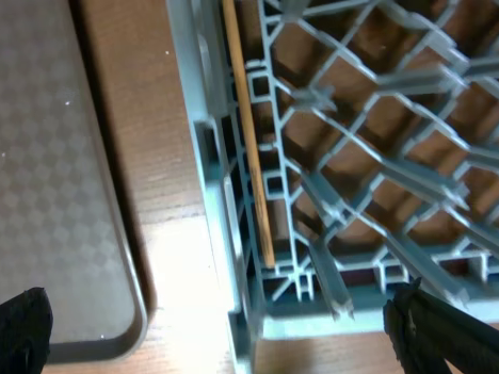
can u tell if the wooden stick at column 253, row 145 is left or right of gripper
right
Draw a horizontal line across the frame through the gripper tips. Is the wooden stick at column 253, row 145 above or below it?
above
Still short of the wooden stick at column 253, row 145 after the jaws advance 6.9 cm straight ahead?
yes
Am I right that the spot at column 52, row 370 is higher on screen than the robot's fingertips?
no
